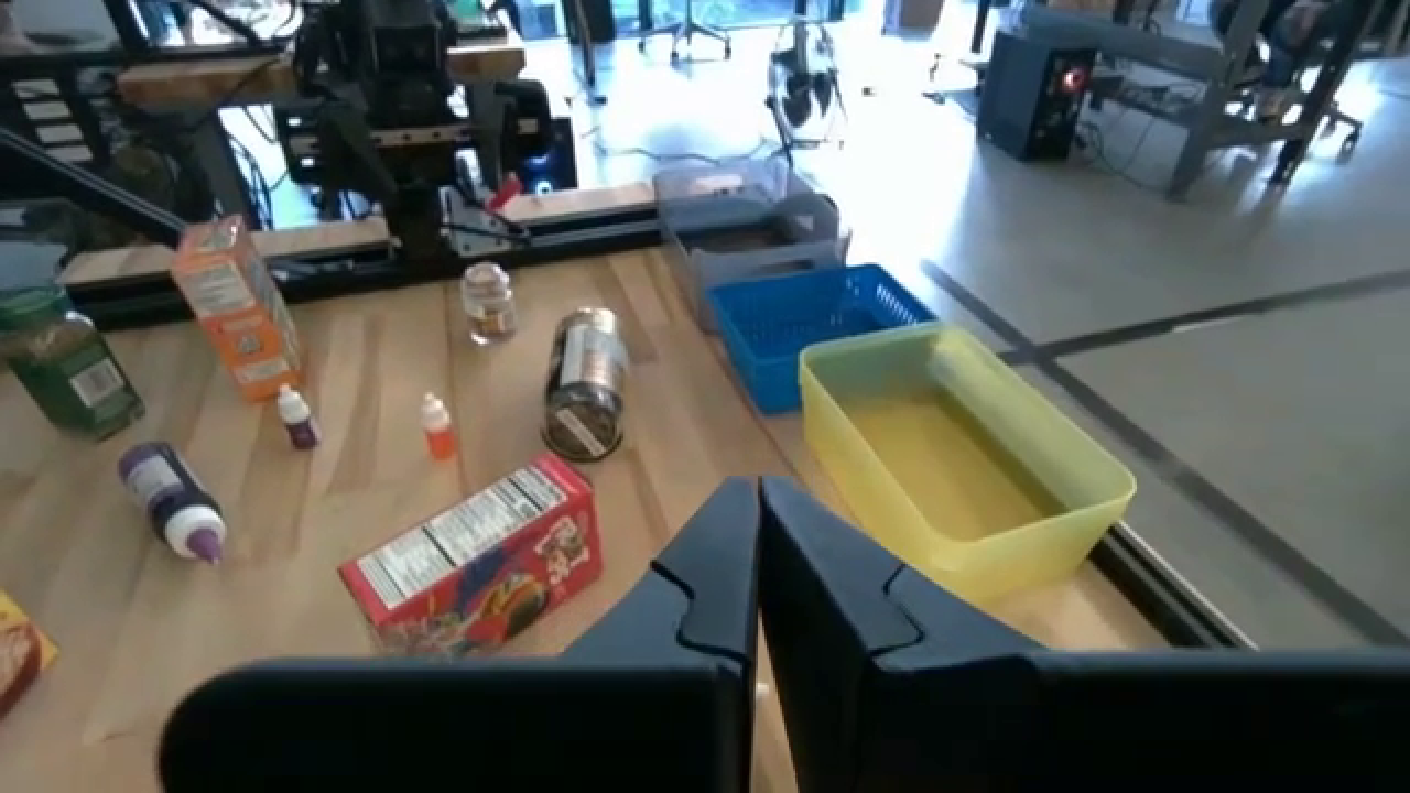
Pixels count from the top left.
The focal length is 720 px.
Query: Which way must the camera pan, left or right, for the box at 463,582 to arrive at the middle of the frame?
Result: left
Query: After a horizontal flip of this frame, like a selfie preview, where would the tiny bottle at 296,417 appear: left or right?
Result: right
